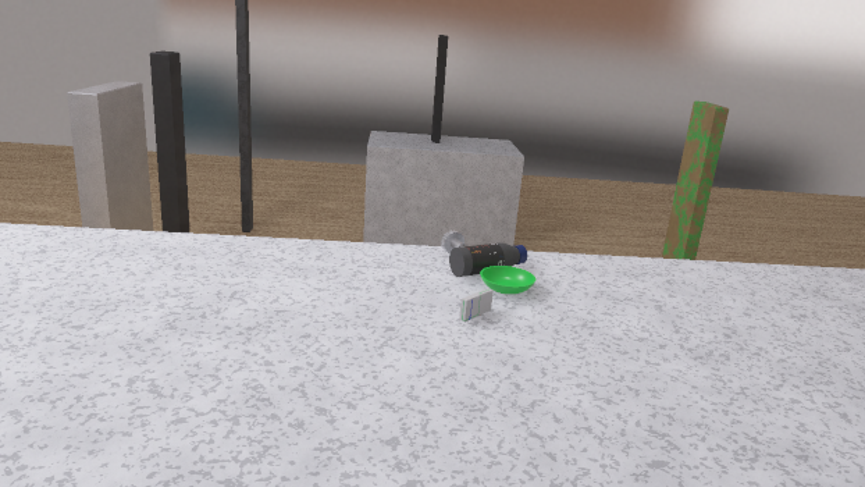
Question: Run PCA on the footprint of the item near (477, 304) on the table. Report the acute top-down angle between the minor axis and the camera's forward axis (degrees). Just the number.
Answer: 48

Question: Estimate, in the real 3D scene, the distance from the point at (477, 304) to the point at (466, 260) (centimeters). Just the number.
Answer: 12.5

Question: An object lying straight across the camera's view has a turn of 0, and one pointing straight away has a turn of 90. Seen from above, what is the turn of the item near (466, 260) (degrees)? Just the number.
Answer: 28

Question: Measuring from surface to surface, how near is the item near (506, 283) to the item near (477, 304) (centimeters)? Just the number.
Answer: 3.9

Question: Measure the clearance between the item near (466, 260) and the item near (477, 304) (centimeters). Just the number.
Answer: 9.4

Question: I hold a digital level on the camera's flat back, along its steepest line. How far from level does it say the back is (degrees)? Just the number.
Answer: 71

